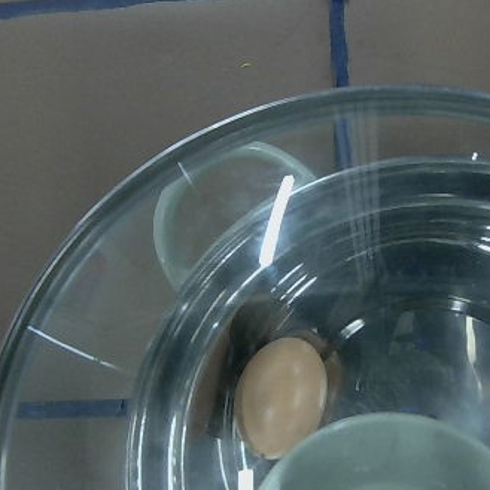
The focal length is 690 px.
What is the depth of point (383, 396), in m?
0.289
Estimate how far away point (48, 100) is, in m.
0.405
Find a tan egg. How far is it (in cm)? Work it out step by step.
Position in the image: (280, 389)
Opposite edges: (243, 434), (319, 358)
Apparent span = sqrt((319 - 243)^2 + (434 - 358)^2) = 107 px
Physical span: about 4.7 cm
Depth = focal length * physical span / apparent span = 690 * 4.7 / 107 = 30.3 cm
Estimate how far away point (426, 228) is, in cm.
24.5
